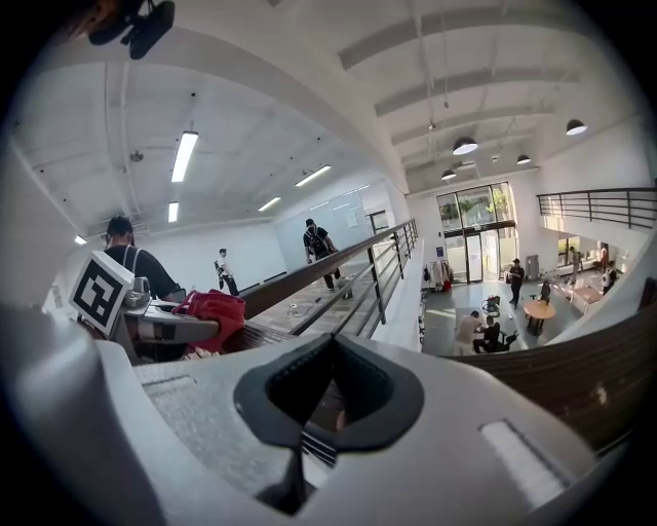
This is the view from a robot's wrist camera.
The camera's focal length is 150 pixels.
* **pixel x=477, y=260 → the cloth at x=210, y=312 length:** 27.9 ft
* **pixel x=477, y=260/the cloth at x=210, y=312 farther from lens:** pixel x=477, y=260
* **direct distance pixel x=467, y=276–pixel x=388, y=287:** 22.0 ft
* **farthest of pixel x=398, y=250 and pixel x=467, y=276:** pixel x=467, y=276
